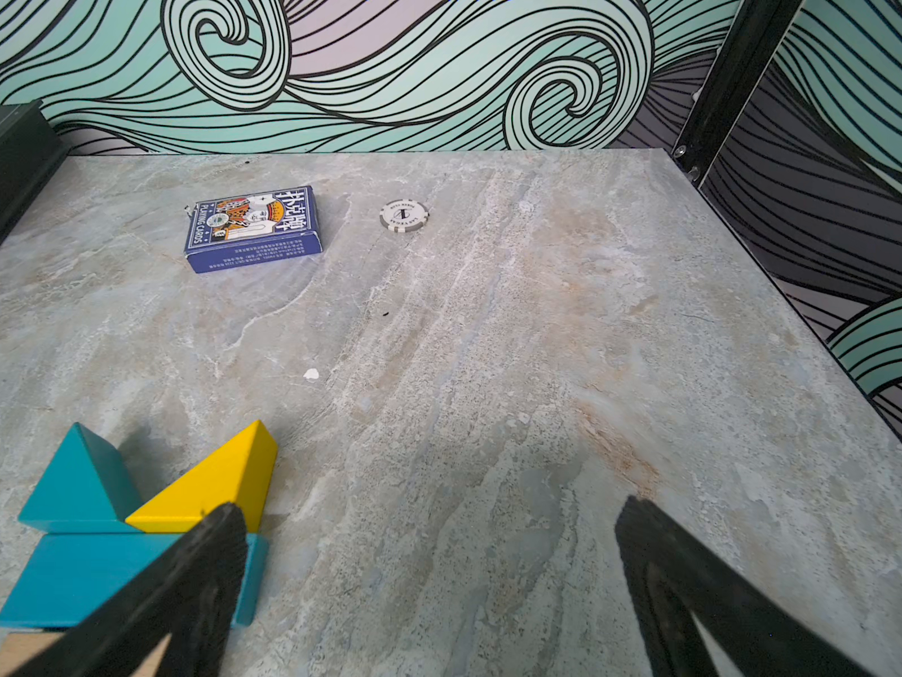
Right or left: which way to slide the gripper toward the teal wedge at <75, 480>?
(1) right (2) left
(2)
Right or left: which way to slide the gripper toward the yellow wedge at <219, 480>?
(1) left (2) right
(1)
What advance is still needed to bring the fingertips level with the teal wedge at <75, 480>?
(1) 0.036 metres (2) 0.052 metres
(2)
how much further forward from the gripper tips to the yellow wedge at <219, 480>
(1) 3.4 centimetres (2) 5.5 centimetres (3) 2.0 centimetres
(2)
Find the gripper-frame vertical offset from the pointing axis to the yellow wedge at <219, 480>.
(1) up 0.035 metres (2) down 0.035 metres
(2)
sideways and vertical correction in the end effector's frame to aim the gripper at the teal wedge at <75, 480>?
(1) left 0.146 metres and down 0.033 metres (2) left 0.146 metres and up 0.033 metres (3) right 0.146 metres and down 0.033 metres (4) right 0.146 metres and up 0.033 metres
(1)
